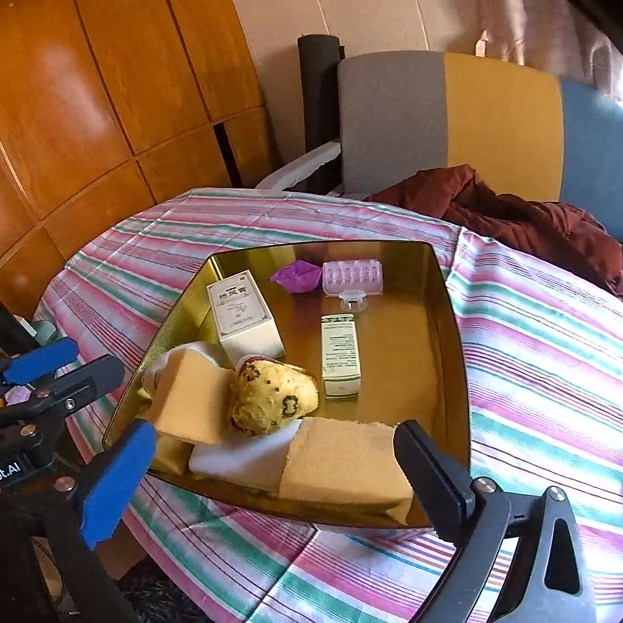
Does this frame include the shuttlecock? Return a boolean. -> False
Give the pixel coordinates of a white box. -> (245, 317)
